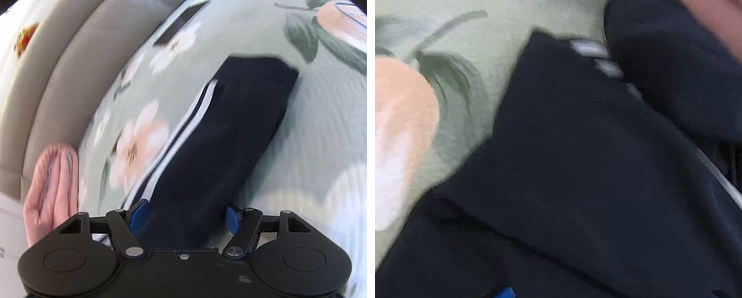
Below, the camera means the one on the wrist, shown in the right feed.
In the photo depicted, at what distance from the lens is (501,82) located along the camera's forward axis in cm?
34.0

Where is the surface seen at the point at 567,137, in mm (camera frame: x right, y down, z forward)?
(8, -11, 333)

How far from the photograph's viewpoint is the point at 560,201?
12.09 inches

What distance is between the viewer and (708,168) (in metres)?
0.33

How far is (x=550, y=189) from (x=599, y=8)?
24.6cm

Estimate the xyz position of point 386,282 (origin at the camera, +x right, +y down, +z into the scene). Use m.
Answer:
(-0.139, 0.096, 0.240)

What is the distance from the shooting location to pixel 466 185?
0.27 m

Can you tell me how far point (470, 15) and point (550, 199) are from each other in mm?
223

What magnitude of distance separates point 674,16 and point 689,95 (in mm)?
85

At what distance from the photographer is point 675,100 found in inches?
13.02

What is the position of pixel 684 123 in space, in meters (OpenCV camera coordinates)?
(0.124, -0.029, 0.339)

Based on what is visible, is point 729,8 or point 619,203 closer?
point 619,203

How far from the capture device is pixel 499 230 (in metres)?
0.28

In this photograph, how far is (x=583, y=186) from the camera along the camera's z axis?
319 mm

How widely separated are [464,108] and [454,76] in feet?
0.12

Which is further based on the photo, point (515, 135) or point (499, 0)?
point (499, 0)

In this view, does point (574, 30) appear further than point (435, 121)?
Yes

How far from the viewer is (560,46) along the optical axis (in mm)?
351

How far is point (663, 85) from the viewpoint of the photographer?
0.33m

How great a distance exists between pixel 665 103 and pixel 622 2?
0.393 feet

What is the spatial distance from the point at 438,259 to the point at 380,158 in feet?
0.34
